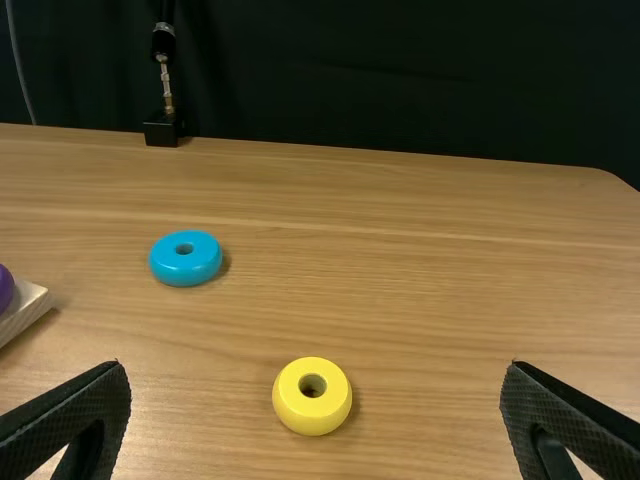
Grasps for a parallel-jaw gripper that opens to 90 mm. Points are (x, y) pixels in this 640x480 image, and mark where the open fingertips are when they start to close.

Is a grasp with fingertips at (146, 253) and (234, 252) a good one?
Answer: Yes

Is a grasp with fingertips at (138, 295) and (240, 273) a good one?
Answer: No

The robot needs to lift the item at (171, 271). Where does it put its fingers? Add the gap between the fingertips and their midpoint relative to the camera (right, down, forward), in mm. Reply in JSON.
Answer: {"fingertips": [[137, 271], [233, 257]], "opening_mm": 83, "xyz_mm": [-113, 20, 347]}

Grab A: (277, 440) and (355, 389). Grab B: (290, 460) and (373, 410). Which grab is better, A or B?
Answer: A

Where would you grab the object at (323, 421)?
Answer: [[256, 396], [366, 410]]

